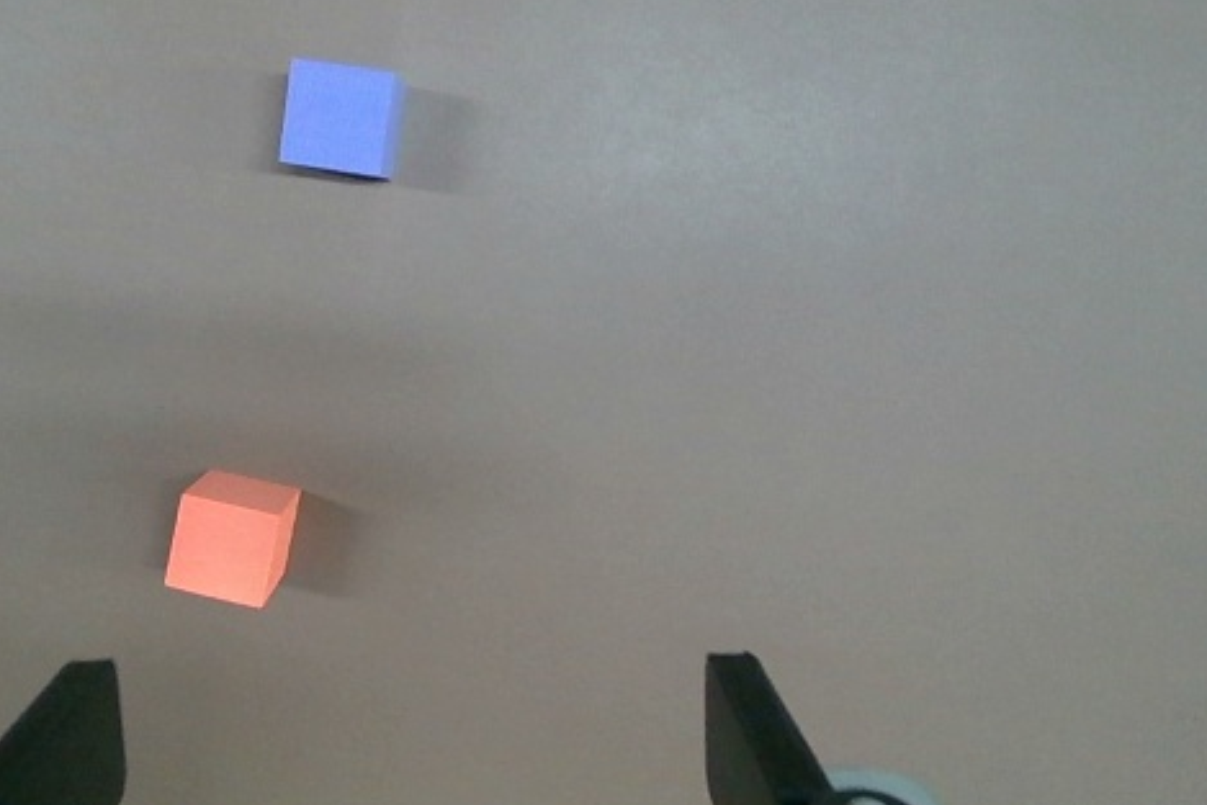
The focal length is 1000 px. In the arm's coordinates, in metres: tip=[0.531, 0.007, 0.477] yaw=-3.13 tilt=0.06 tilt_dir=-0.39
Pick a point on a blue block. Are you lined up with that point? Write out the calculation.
Blue block: at (346, 109)
Going straight down, the gripper lands at: (497, 337)
Offset right in the picture ≈ -0.083 m
Offset up in the picture ≈ 0.138 m
Picture right, in the arm's axes = (cos(yaw), sin(yaw)) = (cos(-3.13), sin(-3.13)) = (-1.000, -0.012)
Picture up, in the arm's axes = (-sin(yaw), cos(yaw)) = (0.012, -1.000)
Move = offset right * picture right + offset up * picture up = -0.083 * (-1.000, -0.012) + 0.138 * (0.012, -1.000) = (0.085, -0.137) m
Target = tip + move = (0.531, 0.007) + (0.085, -0.137) = (0.616, -0.130) m
Distance to move = sqrt(0.085^2 + (-0.137)^2) = 0.161 m
Lined up (within 0.02 m)? 0.161 >= 0.02, so no
